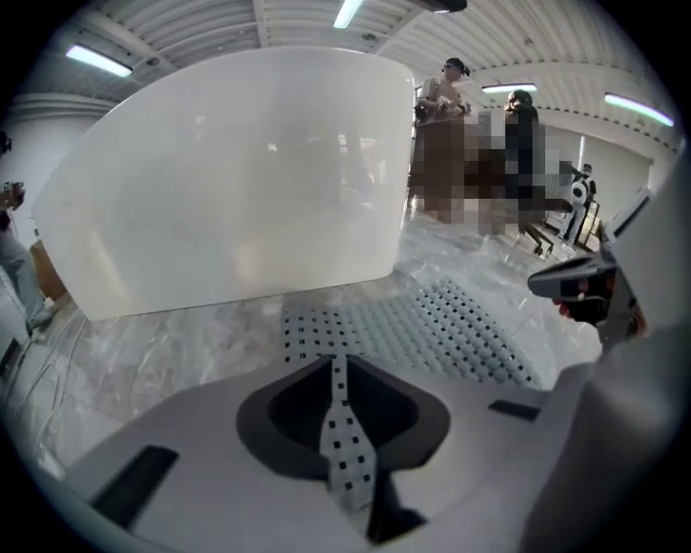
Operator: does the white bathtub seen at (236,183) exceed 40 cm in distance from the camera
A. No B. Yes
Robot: A. No
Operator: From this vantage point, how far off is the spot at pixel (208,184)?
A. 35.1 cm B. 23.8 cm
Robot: B. 23.8 cm
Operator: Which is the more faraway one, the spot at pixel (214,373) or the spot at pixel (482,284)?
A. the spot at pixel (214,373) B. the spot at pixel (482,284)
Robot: B. the spot at pixel (482,284)
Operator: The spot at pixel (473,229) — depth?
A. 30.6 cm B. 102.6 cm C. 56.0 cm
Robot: B. 102.6 cm
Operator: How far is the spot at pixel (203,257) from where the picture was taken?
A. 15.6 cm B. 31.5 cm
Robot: B. 31.5 cm
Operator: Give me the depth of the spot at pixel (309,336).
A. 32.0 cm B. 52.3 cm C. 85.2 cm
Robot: A. 32.0 cm
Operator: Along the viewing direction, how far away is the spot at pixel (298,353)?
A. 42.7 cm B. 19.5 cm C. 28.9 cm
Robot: C. 28.9 cm
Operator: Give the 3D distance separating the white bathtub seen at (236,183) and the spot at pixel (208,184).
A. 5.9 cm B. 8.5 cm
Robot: A. 5.9 cm
